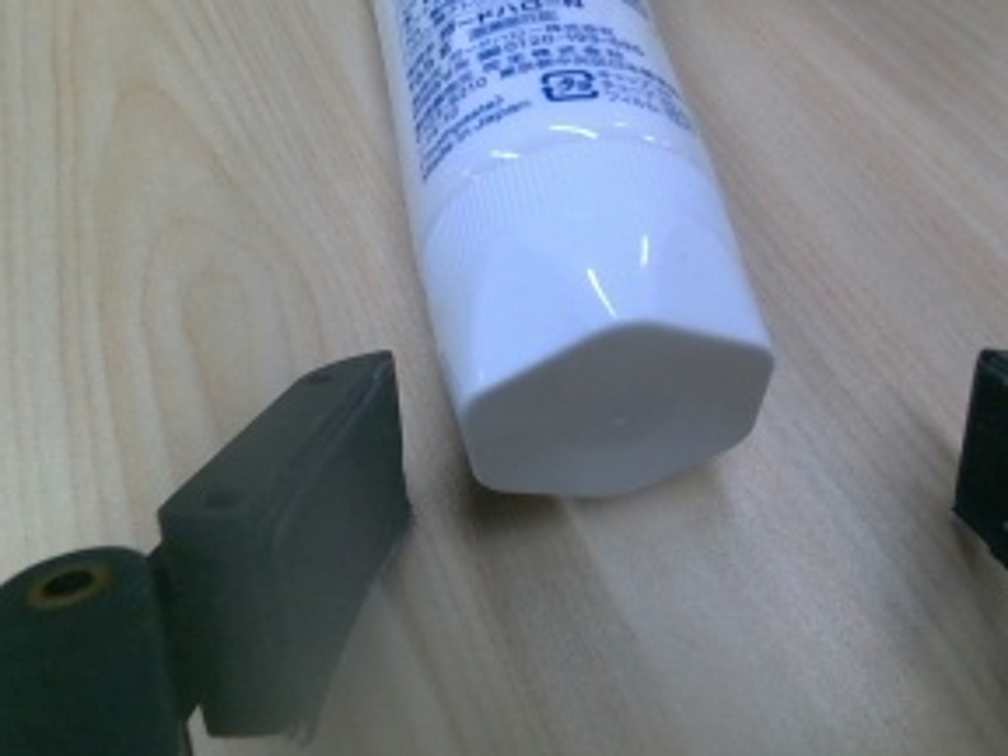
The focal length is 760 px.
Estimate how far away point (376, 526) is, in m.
0.08
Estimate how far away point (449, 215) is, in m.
0.09
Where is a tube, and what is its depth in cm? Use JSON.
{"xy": [603, 344], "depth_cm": 7.3}
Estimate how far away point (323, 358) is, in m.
0.12
